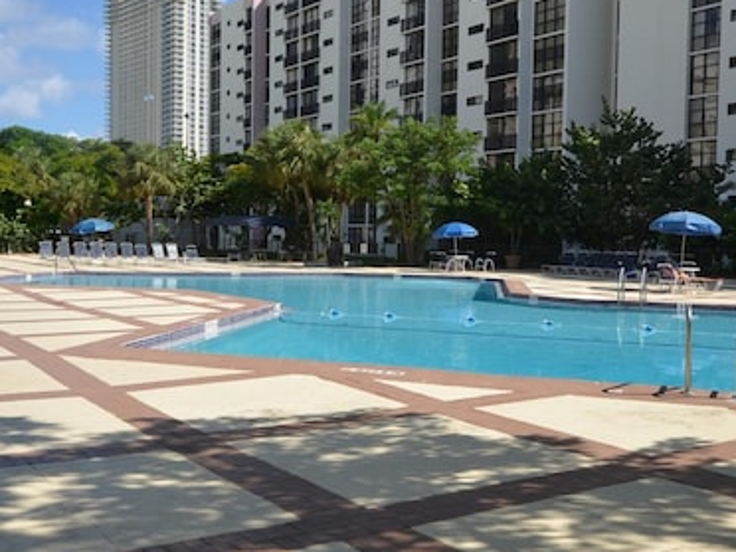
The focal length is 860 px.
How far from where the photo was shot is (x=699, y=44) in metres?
43.6

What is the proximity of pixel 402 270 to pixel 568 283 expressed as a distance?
9.55 metres

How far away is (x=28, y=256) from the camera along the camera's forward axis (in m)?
49.7

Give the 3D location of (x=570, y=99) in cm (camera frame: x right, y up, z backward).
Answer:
(1158, 1005, -4874)

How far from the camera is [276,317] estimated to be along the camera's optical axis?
18728 mm

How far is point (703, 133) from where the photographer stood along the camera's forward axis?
4335 centimetres

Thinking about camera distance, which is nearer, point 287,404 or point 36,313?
point 287,404

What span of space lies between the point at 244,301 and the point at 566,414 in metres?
12.7

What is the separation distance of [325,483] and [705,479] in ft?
8.25

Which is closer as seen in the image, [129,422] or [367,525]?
[367,525]

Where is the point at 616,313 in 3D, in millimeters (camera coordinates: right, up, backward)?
(5830, -880, -20086)

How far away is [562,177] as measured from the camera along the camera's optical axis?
3743 centimetres

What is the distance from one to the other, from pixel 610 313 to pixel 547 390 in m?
12.1

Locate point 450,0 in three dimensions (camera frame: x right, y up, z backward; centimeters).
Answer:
(561, 1874, -5826)

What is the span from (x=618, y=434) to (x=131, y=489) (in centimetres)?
386

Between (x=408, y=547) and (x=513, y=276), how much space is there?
2861cm

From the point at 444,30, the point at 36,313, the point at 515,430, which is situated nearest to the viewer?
the point at 515,430

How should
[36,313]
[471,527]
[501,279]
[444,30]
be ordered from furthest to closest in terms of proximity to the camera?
[444,30]
[501,279]
[36,313]
[471,527]

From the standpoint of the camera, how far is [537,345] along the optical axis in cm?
1550

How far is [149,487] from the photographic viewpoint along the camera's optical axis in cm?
533

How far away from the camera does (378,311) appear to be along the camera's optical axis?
21.4 m

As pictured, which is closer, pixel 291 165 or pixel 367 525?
pixel 367 525

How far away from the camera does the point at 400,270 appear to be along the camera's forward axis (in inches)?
1418
